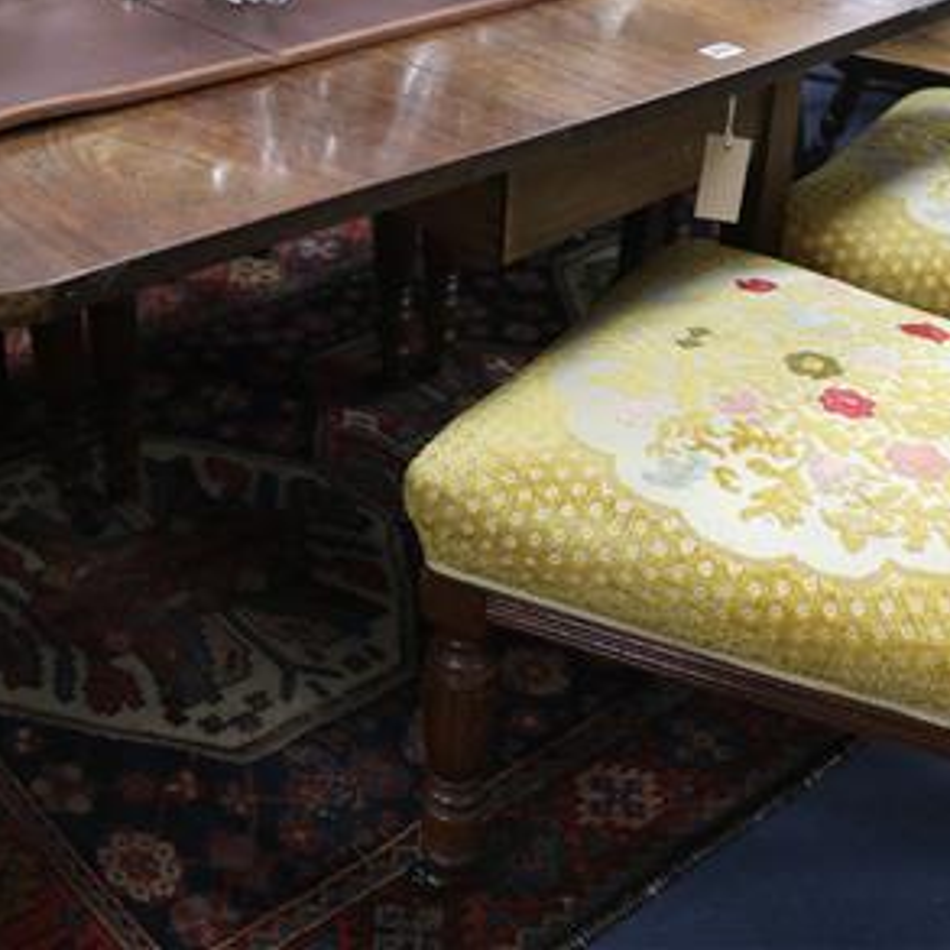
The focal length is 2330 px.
Query: How much does the white paper price tag at column 724, row 173 measure along its longest side? Roughly is fine. Write numbers in words.
Result: eleven centimetres
Query: Order the white paper price tag at column 724, row 173 and the mahogany dining table at column 176, row 147 by distance to the camera: which is closest?
Result: the mahogany dining table
Query: Please estimate how far the mahogany dining table at column 176, row 147 lies from the brown wooden board on table at column 108, row 50. Roughly is fine. Write numbers in words.
Result: nineteen centimetres
